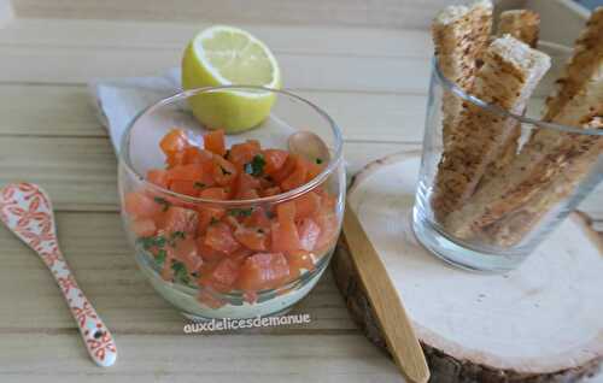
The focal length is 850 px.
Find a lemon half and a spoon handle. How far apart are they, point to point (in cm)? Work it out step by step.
Lemon half: at (229, 70), depth ≈ 41.9 cm
Spoon handle: at (82, 311), depth ≈ 31.4 cm
Difference across the image ≈ 11.3 cm
Depth difference = 41.9 − 31.4 = 10.5 cm
Total distance = √(difference across the image² + depth difference²) = √(11.3² + 10.5²) = 15.4 cm
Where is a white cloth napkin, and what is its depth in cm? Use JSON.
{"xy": [129, 99], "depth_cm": 42.8}
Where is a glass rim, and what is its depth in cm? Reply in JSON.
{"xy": [233, 202], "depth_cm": 28.1}
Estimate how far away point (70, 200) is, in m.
0.368
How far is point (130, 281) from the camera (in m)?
0.332
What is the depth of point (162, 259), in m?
0.300
